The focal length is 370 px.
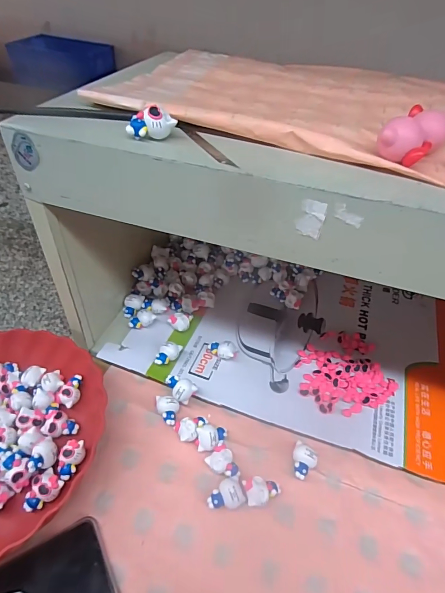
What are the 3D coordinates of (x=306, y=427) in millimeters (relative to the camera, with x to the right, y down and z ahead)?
(91, 141, 401)

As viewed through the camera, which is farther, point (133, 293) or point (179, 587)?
point (133, 293)

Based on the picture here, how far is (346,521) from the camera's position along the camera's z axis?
1.152 feet

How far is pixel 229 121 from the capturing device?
0.898 ft

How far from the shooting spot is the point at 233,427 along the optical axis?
411mm

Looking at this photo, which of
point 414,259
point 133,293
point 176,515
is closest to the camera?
point 414,259

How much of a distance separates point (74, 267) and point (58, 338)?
97mm

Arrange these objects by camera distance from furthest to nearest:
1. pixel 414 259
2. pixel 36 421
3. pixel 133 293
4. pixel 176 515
pixel 133 293
pixel 36 421
pixel 176 515
pixel 414 259

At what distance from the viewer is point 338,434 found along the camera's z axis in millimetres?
396

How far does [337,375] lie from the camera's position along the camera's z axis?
446mm

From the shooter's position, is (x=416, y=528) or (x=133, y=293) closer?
(x=416, y=528)

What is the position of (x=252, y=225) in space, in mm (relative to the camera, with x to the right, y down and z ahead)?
(21, -50, 264)

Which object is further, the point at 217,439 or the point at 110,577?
the point at 217,439

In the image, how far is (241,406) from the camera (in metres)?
0.420

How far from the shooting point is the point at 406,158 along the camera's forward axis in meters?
0.251

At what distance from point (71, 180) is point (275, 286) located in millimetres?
333

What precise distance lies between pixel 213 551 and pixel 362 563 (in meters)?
0.133

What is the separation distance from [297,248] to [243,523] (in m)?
0.256

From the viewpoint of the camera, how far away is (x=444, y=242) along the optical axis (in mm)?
230

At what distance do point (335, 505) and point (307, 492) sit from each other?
2.9 cm

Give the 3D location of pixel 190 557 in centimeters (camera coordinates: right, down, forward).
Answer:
(-2.8, 22.7, 32.5)

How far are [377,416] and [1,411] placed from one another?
1.328 feet

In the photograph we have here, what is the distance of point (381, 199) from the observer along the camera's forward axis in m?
0.225
